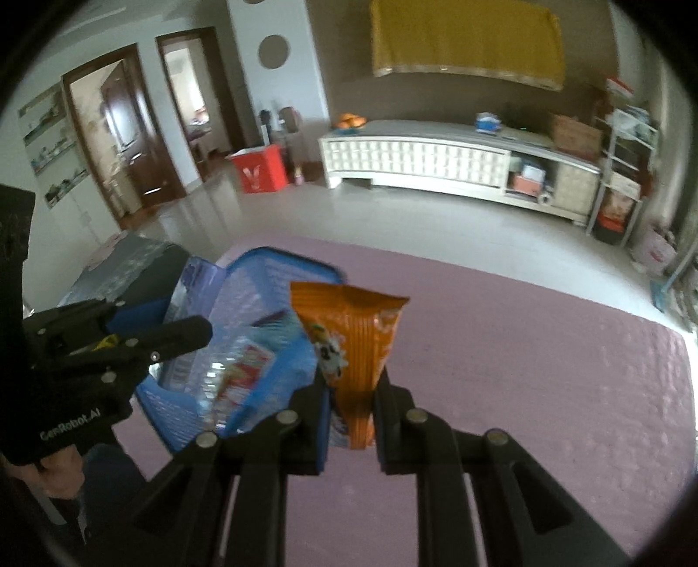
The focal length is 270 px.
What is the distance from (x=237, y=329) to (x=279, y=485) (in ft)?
1.120

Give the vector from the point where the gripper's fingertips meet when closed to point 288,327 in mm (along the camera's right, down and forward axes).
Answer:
(-83, 6, 218)

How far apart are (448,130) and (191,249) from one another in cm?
175.6

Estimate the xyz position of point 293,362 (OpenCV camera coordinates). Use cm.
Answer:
(-5.2, 6.2, 24.0)

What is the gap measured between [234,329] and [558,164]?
160.1cm

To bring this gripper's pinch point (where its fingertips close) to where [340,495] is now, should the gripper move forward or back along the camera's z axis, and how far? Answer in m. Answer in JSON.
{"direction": "forward", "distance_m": 0.105}

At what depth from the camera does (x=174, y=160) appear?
2053 millimetres

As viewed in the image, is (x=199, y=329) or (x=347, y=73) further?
(x=347, y=73)

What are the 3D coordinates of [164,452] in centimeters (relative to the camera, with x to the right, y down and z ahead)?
(-27.7, 23.5, 27.4)

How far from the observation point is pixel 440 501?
44 millimetres

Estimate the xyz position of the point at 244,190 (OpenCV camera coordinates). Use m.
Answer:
(-0.848, -0.852, 1.925)

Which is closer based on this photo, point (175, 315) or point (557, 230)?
point (175, 315)

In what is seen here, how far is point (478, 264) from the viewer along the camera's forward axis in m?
1.063

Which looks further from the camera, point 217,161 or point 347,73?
point 217,161

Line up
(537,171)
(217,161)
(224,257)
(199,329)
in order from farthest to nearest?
1. (217,161)
2. (537,171)
3. (224,257)
4. (199,329)

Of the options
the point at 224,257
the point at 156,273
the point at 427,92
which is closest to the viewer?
the point at 224,257

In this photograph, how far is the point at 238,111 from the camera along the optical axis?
98.80 inches

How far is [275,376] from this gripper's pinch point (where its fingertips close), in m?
0.120

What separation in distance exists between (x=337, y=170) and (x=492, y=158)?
96.2 centimetres

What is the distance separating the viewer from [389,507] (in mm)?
218

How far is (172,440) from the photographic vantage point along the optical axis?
18.0 cm

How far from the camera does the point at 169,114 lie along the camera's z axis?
1769mm

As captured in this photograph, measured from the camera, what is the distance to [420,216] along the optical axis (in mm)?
1347

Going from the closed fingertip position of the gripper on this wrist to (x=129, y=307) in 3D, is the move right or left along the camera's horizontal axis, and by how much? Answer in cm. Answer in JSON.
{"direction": "left", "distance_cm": 12.5}

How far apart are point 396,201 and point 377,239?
373 millimetres

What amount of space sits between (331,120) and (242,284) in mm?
1839

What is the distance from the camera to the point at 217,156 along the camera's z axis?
11.187 ft
